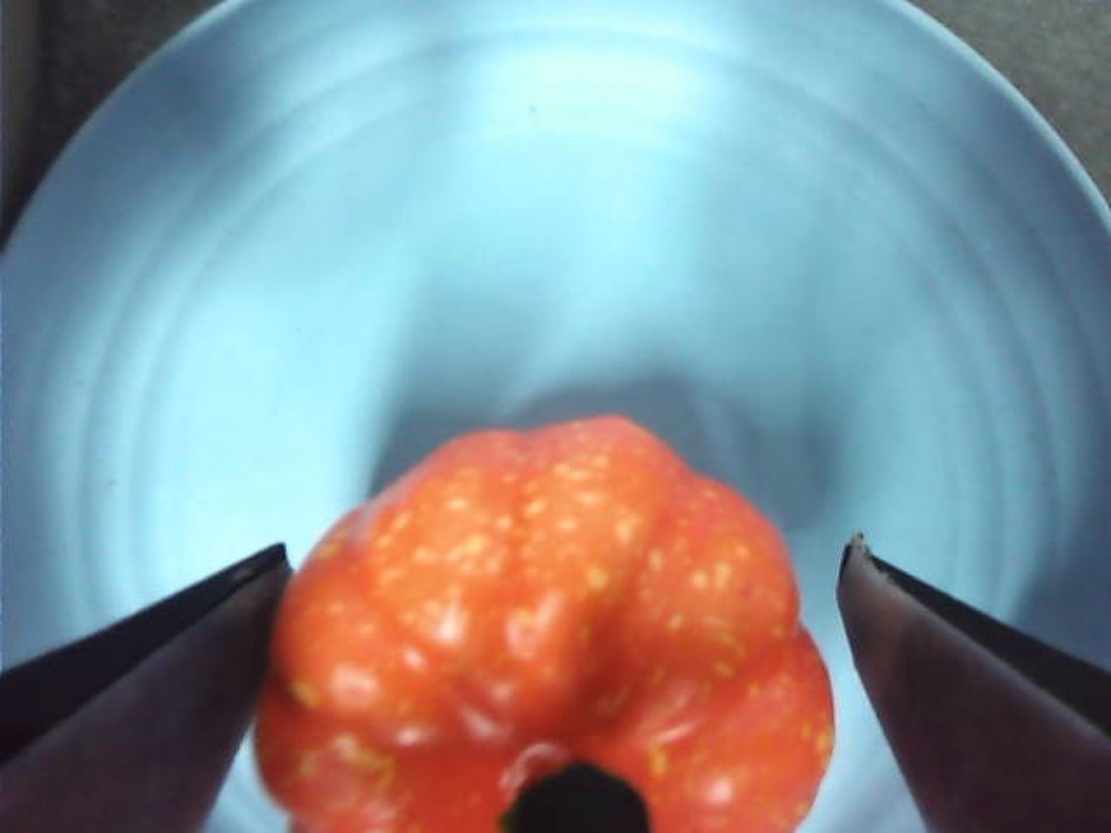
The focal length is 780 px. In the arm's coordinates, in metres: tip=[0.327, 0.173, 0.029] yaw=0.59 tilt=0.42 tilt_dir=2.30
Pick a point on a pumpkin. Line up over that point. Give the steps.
Pumpkin: at (547, 644)
Where the gripper would land: (568, 565)
Gap right in the image ≈ 0.000 m
Gap up in the image ≈ -0.004 m
Image right, in the arm's axes = (cos(yaw), sin(yaw)) = (cos(0.59), sin(0.59)) = (0.831, 0.556)
Image up, in the arm's axes = (-sin(yaw), cos(yaw)) = (-0.556, 0.831)
Move = gap right × image right + gap up × image up = 0.000 × (0.831, 0.556) + (-0.004) × (-0.556, 0.831) = (0.002, -0.003) m
Goal = tip + move = (0.327, 0.173) + (0.002, -0.003) = (0.329, 0.170) m
Length of the move = √(0.002² + (-0.003)²) = 0.004 m
Already lined up (within 0.02 m)? 0.004 < 0.02, so yes
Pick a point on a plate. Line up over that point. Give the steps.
Plate: at (523, 228)
Where the gripper would land: (568, 565)
Gap right in the image ≈ -0.009 m
Gap up in the image ≈ 0.062 m
Image right, in the arm's axes = (cos(yaw), sin(yaw)) = (cos(0.59), sin(0.59)) = (0.831, 0.556)
Image up, in the arm's axes = (-sin(yaw), cos(yaw)) = (-0.556, 0.831)
Move = gap right × image right + gap up × image up = -0.009 × (0.831, 0.556) + 0.062 × (-0.556, 0.831) = (-0.042, 0.047) m
Goal = tip + move = (0.327, 0.173) + (-0.042, 0.047) = (0.285, 0.220) m
Length of the move = √((-0.042)² + 0.047²) = 0.063 m
Already lined up (within 0.02 m)? 0.063 ≥ 0.02, so no
